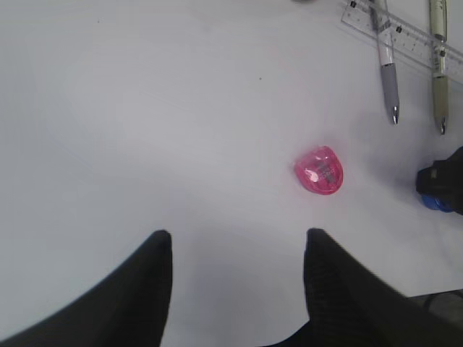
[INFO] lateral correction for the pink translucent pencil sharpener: right
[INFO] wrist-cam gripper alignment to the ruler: right by 7 inches and up by 2 inches
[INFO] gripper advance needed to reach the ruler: 10 inches
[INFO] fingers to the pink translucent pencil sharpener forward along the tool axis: 8 inches
